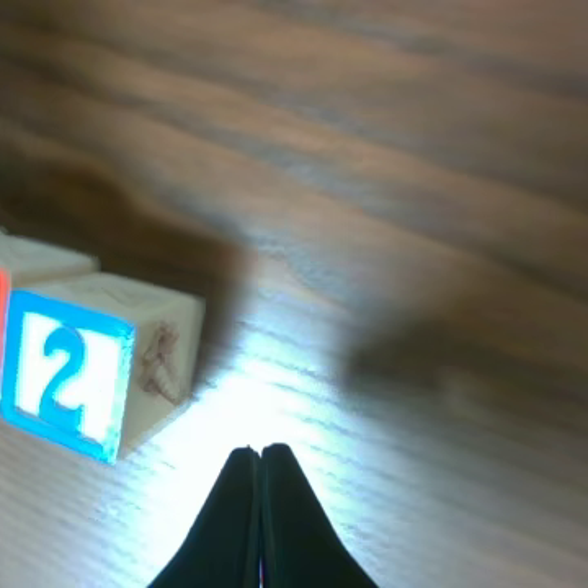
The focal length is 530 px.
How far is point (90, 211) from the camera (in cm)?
13.2
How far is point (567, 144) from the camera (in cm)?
9.5
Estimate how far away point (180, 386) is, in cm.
12.1
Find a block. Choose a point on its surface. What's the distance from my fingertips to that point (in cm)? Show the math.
Where the fingertips would meet: pixel (252, 486), depth: about 9.5 cm
Block: pixel (103, 329), depth: about 9.8 cm
Forward = object depth - fingertip depth = 9.8 - 9.5 = 0.3 cm
Right of the fingertips: about -2.7 cm
Down from the fingertips: about -2.8 cm
Straight-line distance = sqrt(forward^2 + right^2 + down^2) = sqrt(0.3^2 + (-2.7)^2 + (-2.8)^2) = 3.9 cm
